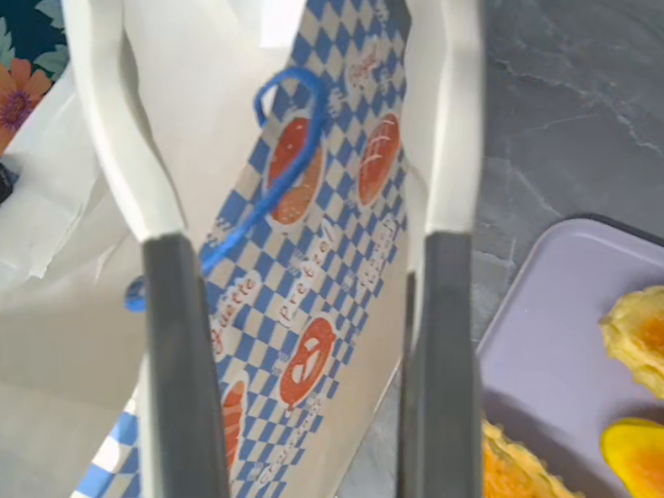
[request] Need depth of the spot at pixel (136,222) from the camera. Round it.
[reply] roughly 8cm
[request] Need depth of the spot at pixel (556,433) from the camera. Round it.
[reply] roughly 41cm
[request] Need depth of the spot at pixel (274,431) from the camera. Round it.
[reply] roughly 31cm
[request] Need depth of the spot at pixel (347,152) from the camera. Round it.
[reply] roughly 30cm
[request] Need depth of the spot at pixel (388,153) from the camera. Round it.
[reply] roughly 34cm
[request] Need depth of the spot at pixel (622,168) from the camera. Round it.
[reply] roughly 47cm
